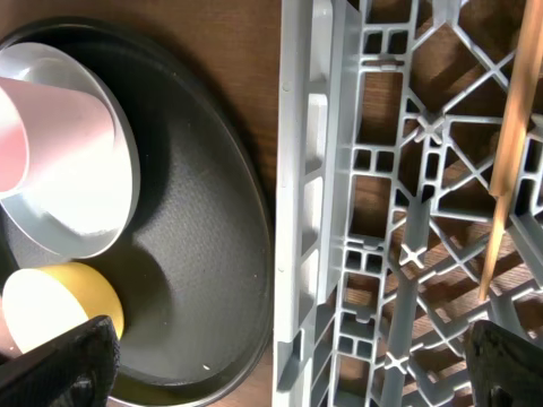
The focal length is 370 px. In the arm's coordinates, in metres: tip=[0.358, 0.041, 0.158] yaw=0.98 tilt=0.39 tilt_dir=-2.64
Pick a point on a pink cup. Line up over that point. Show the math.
Pink cup: at (28, 130)
Spot straight below the gripper: (377, 198)
Gap right in the picture ≈ -0.205 m
Gap up in the picture ≈ 0.044 m
Picture right, in the arm's axes = (cos(yaw), sin(yaw)) = (cos(0.98), sin(0.98)) = (0.557, 0.830)
Picture up, in the arm's axes = (-sin(yaw), cos(yaw)) = (-0.830, 0.557)
Move = gap right × picture right + gap up × picture up = -0.205 × (0.557, 0.830) + 0.044 × (-0.830, 0.557) = (-0.151, -0.146) m
New position = tip + move = (0.358, 0.041) + (-0.151, -0.146) = (0.207, -0.105) m
Distance to move = √((-0.151)² + (-0.146)²) = 0.210 m
Lined up to begin with (within 0.02 m)? 0.210 ≥ 0.02, so no
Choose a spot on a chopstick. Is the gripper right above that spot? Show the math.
Chopstick: at (536, 24)
Spot straight below the gripper: (377, 198)
Gap right in the picture ≈ 0.072 m
Gap up in the picture ≈ 0.097 m
Picture right, in the arm's axes = (cos(yaw), sin(yaw)) = (cos(0.98), sin(0.98)) = (0.557, 0.830)
Picture up, in the arm's axes = (-sin(yaw), cos(yaw)) = (-0.830, 0.557)
Move = gap right × picture right + gap up × picture up = 0.072 × (0.557, 0.830) + 0.097 × (-0.830, 0.557) = (-0.040, 0.114) m
New position = tip + move = (0.358, 0.041) + (-0.040, 0.114) = (0.318, 0.155) m
Distance to move = √((-0.040)² + 0.114²) = 0.121 m
Lined up (within 0.02 m)? 0.121 ≥ 0.02, so no
